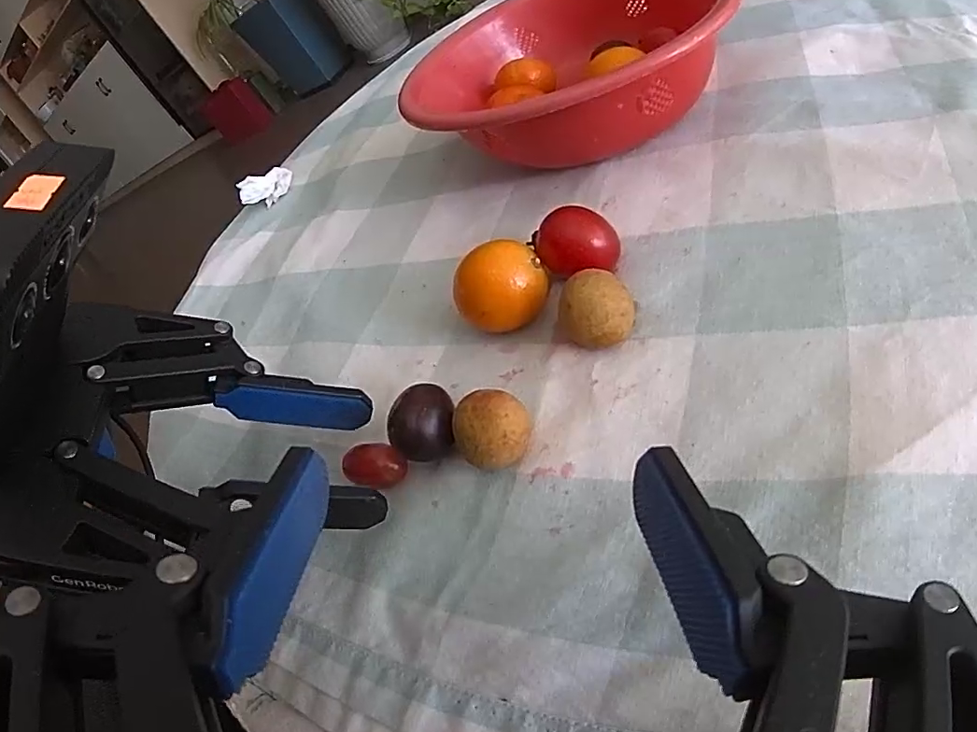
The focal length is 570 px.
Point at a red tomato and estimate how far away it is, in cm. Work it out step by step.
Location: (575, 240)
Edges: (533, 245), (617, 235)
Apparent size = √((617 - 533)² + (245 - 235)²) = 85 px
Real size ≈ 3.3 cm
Depth = focal length × real size / apparent size = 570 × 3.3 / 85 = 22.1 cm
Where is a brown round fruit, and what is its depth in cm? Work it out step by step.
Location: (492, 426)
Edges: (492, 389), (492, 469)
Apparent size = 469 - 389 = 80 px
Real size ≈ 2.6 cm
Depth = focal length × real size / apparent size = 570 × 2.6 / 80 = 18.5 cm
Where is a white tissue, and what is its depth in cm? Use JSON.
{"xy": [269, 185], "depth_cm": 45.2}
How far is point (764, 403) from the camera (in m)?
0.158
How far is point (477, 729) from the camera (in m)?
0.128
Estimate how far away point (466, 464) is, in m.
0.201
